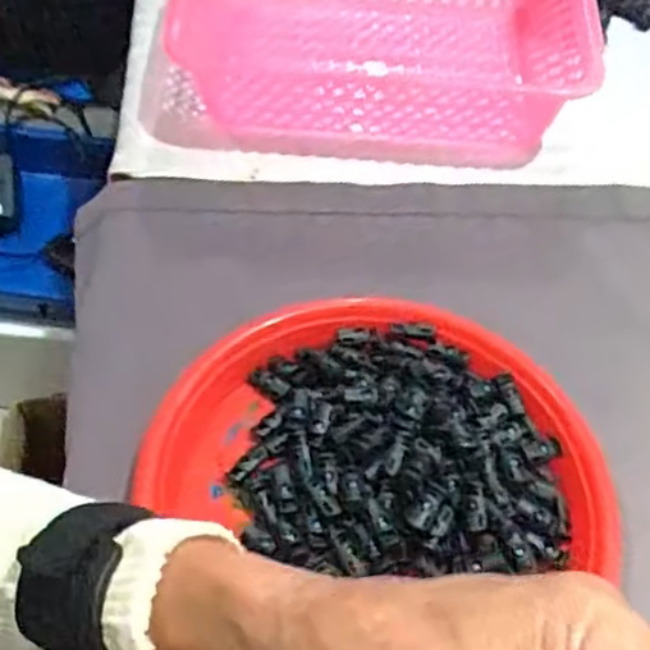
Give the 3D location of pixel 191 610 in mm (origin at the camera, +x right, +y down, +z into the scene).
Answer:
(-37, 79, 223)

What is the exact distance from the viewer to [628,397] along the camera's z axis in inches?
20.86

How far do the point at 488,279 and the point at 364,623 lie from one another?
0.407 m

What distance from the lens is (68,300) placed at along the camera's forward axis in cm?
91.9

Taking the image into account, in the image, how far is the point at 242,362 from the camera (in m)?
0.508

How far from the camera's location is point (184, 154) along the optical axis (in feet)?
2.091

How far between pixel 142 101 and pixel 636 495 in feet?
1.550

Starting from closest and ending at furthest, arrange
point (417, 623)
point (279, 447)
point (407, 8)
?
point (417, 623), point (279, 447), point (407, 8)

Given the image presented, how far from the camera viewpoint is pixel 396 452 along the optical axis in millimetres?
462

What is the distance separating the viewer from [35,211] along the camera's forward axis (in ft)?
3.254

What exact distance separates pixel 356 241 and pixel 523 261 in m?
0.116

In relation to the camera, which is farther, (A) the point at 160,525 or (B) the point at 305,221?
(B) the point at 305,221

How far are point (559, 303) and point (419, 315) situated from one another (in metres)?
0.103

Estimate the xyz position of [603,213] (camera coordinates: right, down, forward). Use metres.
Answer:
(0.197, -0.079, 0.600)

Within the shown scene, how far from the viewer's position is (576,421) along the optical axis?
0.501 m

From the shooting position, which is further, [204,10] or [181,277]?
[204,10]

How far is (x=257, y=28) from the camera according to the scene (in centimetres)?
69.3

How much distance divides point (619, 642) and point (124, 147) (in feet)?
1.783

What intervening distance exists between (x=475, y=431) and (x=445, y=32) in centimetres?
39.5

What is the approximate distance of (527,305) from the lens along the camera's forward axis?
1.832 ft

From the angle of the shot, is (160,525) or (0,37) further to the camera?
(0,37)

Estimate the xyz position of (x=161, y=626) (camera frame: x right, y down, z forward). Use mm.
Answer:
(-46, 85, 228)

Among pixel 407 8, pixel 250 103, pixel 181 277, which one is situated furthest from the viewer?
pixel 407 8
